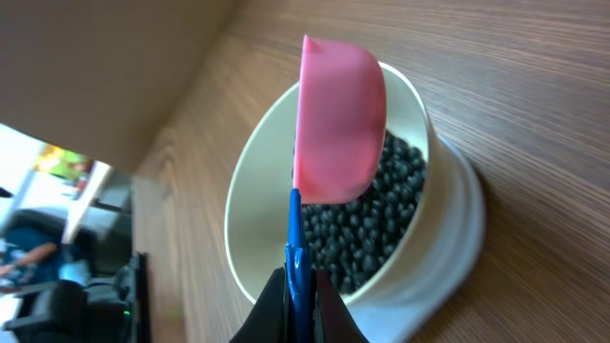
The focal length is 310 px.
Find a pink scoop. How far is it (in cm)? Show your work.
Location: (341, 87)
Opposite edges: (298, 119), (385, 125)
Apparent size = √((385 − 298)² + (125 − 119)²) = 87 px
Actual size ≈ 3.7 cm
Depth = focal length × actual size ÷ apparent size = 310 × 3.7 ÷ 87 = 13.2 cm
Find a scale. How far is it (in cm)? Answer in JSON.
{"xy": [437, 277], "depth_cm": 19.0}
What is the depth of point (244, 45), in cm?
64.9
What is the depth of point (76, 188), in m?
2.045
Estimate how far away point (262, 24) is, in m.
0.615
